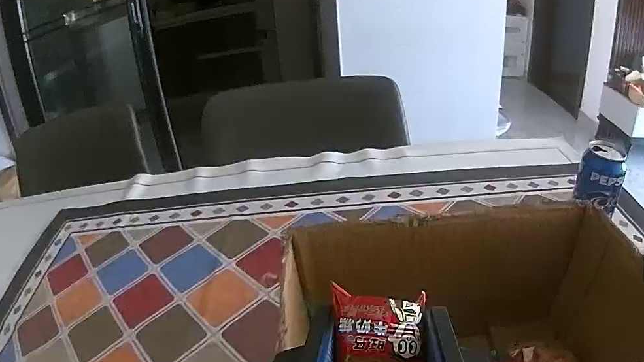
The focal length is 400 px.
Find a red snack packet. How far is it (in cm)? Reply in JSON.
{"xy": [372, 327], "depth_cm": 10.9}
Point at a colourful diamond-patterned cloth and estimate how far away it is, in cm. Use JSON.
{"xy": [150, 310], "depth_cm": 39.8}
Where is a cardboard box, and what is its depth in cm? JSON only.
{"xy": [557, 268], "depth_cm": 32.0}
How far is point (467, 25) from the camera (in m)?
1.286
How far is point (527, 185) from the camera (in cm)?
59.2
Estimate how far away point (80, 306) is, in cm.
39.5
